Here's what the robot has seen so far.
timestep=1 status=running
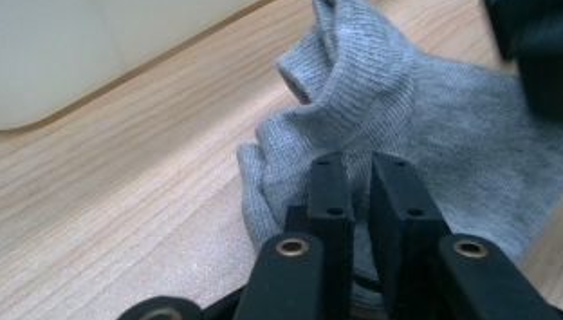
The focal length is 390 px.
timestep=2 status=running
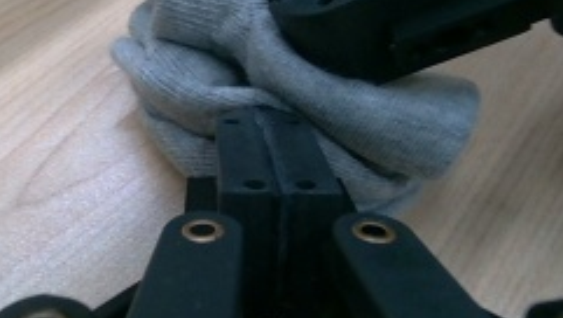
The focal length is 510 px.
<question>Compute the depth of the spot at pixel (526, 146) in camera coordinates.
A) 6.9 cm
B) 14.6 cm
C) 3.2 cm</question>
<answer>B</answer>
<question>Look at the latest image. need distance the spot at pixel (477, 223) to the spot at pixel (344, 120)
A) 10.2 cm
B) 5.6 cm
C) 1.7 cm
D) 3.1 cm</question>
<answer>B</answer>
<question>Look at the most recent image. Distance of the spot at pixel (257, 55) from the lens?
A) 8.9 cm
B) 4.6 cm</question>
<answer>A</answer>
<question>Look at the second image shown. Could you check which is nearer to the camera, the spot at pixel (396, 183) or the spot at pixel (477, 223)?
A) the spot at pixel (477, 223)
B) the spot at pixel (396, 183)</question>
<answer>B</answer>
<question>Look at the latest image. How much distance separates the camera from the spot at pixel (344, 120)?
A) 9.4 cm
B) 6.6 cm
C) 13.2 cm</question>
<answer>A</answer>
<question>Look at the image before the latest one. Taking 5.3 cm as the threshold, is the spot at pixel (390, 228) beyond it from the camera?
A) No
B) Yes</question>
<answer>B</answer>
